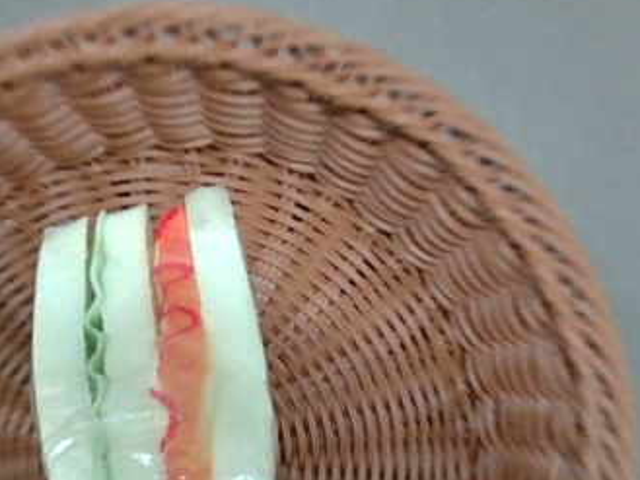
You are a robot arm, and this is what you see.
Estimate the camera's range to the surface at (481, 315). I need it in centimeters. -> 26.6 centimeters
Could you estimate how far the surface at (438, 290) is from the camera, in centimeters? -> 27.7 centimeters
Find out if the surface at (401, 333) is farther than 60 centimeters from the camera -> no
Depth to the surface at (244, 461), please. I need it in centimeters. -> 13.8 centimeters
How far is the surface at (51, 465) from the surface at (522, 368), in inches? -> 6.7 inches
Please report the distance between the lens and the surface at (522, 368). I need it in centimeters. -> 25.6 centimeters
